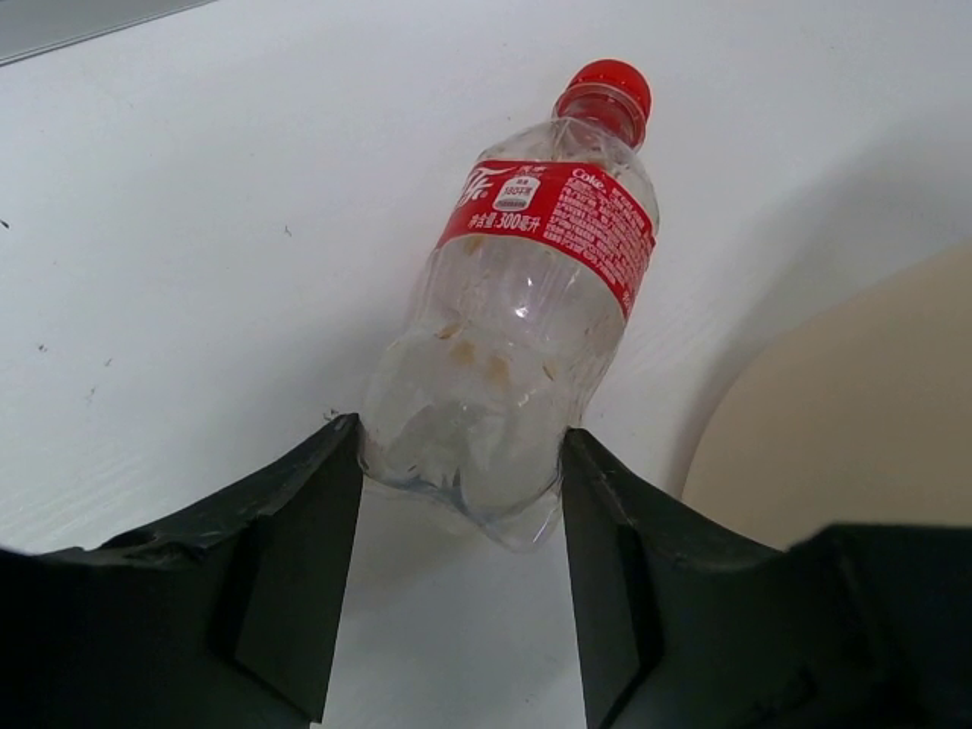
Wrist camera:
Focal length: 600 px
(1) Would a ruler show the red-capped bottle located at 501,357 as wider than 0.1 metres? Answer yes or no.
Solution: no
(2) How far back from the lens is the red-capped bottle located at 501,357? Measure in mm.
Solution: 136 millimetres
